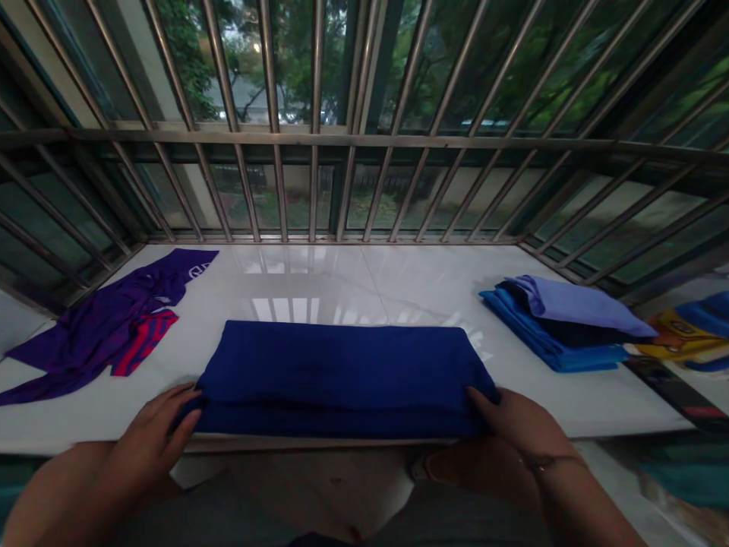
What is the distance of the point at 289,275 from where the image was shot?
40.66 inches

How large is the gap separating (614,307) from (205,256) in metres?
1.059

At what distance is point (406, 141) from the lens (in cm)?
62.2

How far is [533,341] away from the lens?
61.1 cm

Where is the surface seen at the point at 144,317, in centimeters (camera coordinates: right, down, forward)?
(-50.7, 13.7, 45.6)

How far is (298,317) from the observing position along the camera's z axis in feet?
4.457

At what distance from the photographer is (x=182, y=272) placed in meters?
0.605

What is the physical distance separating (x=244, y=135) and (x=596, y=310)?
92.9cm

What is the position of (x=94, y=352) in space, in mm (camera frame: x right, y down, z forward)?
(-542, 213, 379)

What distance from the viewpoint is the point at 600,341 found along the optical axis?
0.587m

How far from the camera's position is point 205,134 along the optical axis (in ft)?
1.599

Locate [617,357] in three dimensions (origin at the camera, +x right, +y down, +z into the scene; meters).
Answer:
(0.504, 0.227, 0.618)

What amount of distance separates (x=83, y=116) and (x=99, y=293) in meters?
0.582

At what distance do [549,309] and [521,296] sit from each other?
0.075 metres

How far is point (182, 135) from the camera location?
47.4 cm

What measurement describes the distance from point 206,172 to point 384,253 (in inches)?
28.32

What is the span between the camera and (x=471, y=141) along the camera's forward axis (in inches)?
25.94

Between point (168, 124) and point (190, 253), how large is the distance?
46.8 cm
